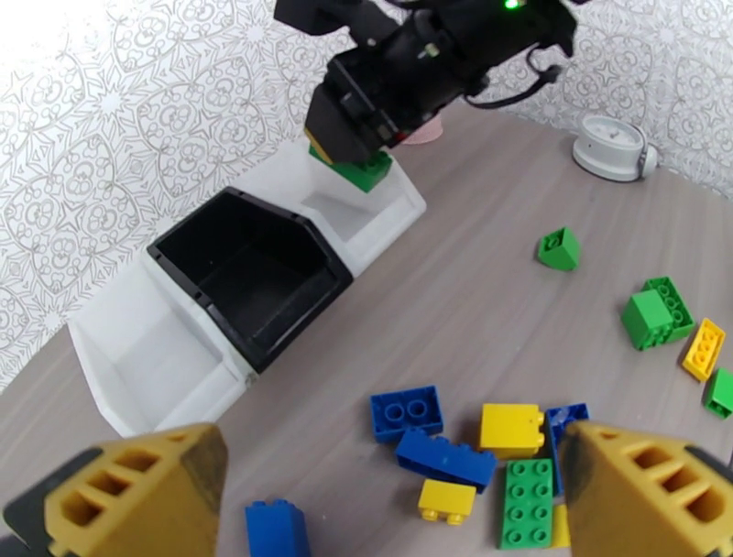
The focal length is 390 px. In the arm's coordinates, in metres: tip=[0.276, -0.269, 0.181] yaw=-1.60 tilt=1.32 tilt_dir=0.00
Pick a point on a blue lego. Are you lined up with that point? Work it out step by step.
Blue lego: at (400, 410)
Where the gripper would land, going straight down: (417, 532)
Error right in the picture ≈ -0.009 m
Error up in the picture ≈ 0.089 m
Picture right, in the arm's axes = (cos(yaw), sin(yaw)) = (cos(-1.60), sin(-1.60)) = (-0.029, -1.000)
Picture up, in the arm's axes = (-sin(yaw), cos(yaw)) = (1.000, -0.029)
Move = error right × picture right + error up × picture up = -0.009 × (-0.029, -1.000) + 0.089 × (1.000, -0.029) = (0.089, 0.006) m
Target = tip + move = (0.276, -0.269) + (0.089, 0.006) = (0.365, -0.263) m
Length of the move = √(0.089² + 0.006²) = 0.089 m
Lined up (within 0.02 m)? 0.089 ≥ 0.02, so no
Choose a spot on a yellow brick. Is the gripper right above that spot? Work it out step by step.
Yellow brick: at (443, 499)
Where the gripper would land, going straight down: (417, 532)
Error right in the picture ≈ 0.018 m
Error up in the picture ≈ 0.017 m
Picture right, in the arm's axes = (cos(yaw), sin(yaw)) = (cos(-1.60), sin(-1.60)) = (-0.029, -1.000)
Picture up, in the arm's axes = (-sin(yaw), cos(yaw)) = (1.000, -0.029)
Move = error right × picture right + error up × picture up = 0.018 × (-0.029, -1.000) + 0.017 × (1.000, -0.029) = (0.016, -0.018) m
Target = tip + move = (0.276, -0.269) + (0.016, -0.018) = (0.292, -0.287) m
Length of the move = √(0.016² + (-0.018)²) = 0.024 m
Lined up (within 0.02 m)? 0.024 ≥ 0.02, so no
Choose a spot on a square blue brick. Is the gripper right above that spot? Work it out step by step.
Square blue brick: at (558, 416)
Where the gripper would land, going straight down: (417, 532)
Error right in the picture ≈ 0.103 m
Error up in the picture ≈ 0.067 m
Picture right, in the arm's axes = (cos(yaw), sin(yaw)) = (cos(-1.60), sin(-1.60)) = (-0.029, -1.000)
Picture up, in the arm's axes = (-sin(yaw), cos(yaw)) = (1.000, -0.029)
Move = error right × picture right + error up × picture up = 0.103 × (-0.029, -1.000) + 0.067 × (1.000, -0.029) = (0.064, -0.105) m
Target = tip + move = (0.276, -0.269) + (0.064, -0.105) = (0.340, -0.374) m
Length of the move = √(0.064² + (-0.105)²) = 0.123 m
Lined up (within 0.02 m)? 0.123 ≥ 0.02, so no
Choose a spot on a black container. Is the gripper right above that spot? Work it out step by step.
Black container: at (256, 264)
Where the gripper would land, going straight down: (417, 532)
Error right in the picture ≈ -0.165 m
Error up in the picture ≈ 0.272 m
Picture right, in the arm's axes = (cos(yaw), sin(yaw)) = (cos(-1.60), sin(-1.60)) = (-0.029, -1.000)
Picture up, in the arm's axes = (-sin(yaw), cos(yaw)) = (1.000, -0.029)
Move = error right × picture right + error up × picture up = -0.165 × (-0.029, -1.000) + 0.272 × (1.000, -0.029) = (0.277, 0.157) m
Target = tip + move = (0.276, -0.269) + (0.277, 0.157) = (0.553, -0.112) m
Length of the move = √(0.277² + 0.157²) = 0.318 m
Lined up (within 0.02 m)? 0.318 ≥ 0.02, so no
